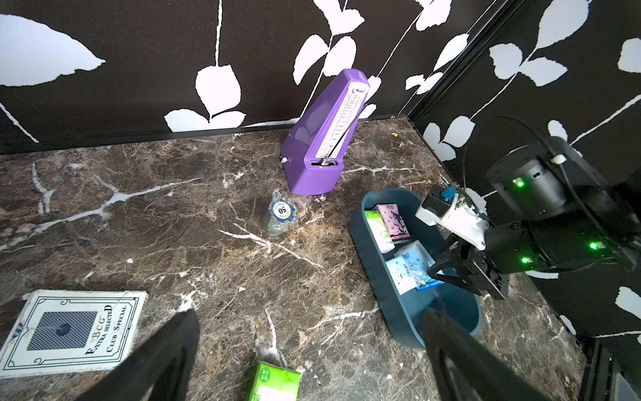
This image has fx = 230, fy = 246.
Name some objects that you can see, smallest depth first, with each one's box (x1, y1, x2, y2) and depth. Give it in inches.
1. white playing card box: [0, 290, 148, 378]; 8.2 in
2. green tissue packet: [246, 361, 301, 401]; 9.6 in
3. blue plastic bin: [350, 188, 482, 349]; 12.2 in
4. purple metronome: [281, 69, 369, 195]; 14.4 in
5. green tissue packet: [365, 211, 395, 254]; 15.7 in

